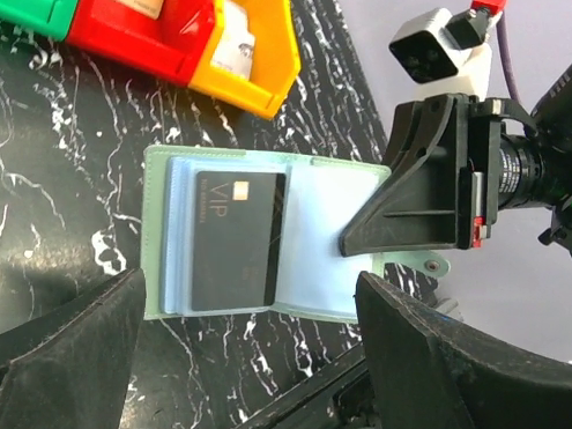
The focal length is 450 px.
Input: For a grab at the centre of this view, which way would the grab be too far relative to the red bin at 169,56, left or right?
Output: right
Input: Which way should the camera turn, right or left, for the red bin at 169,56 to still be visible after whatever is at the centre of the current view has left the frame?
Output: left
